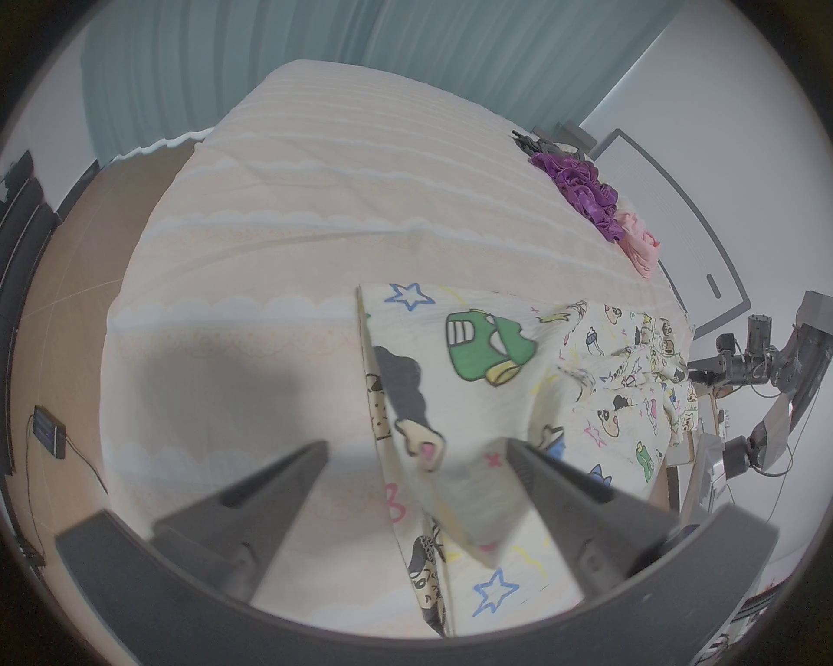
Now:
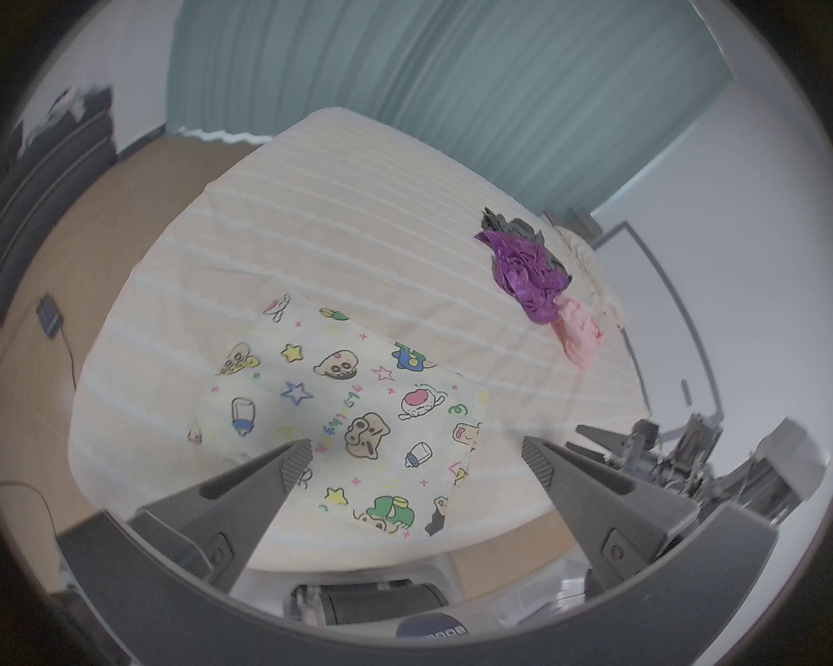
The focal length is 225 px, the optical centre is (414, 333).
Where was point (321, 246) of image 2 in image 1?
[436, 180]
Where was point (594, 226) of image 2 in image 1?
[586, 137]
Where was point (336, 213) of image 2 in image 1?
[413, 142]
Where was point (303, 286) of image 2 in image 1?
[464, 235]
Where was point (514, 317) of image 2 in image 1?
[600, 239]
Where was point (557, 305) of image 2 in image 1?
[618, 220]
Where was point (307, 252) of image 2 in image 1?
[428, 188]
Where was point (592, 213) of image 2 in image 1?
[581, 125]
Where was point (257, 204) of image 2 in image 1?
[303, 140]
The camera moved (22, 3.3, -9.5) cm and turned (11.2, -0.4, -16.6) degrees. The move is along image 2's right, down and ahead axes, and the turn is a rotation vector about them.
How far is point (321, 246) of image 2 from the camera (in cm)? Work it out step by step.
Match in image 1: (436, 180)
Lens distortion: too large to triangulate
Depth: about 34.2 cm
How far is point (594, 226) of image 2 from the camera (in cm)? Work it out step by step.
Match in image 1: (586, 137)
Lens distortion: too large to triangulate
Depth: about 141.2 cm
